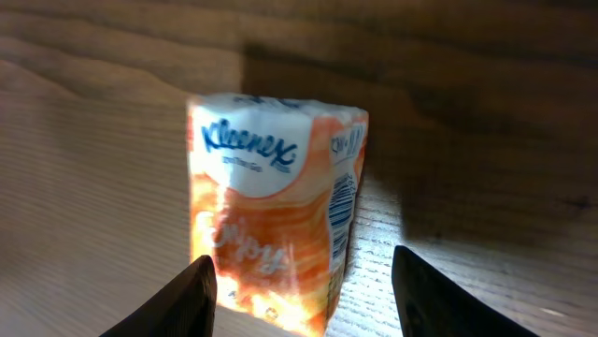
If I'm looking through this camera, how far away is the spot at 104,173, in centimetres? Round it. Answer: 16 cm.
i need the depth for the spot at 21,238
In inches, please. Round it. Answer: 9 in.
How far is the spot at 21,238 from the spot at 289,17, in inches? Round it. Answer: 10 in.
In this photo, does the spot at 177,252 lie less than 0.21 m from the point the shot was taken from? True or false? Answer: True.
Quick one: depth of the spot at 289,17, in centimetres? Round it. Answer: 10 cm.
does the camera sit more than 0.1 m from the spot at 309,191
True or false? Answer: False.
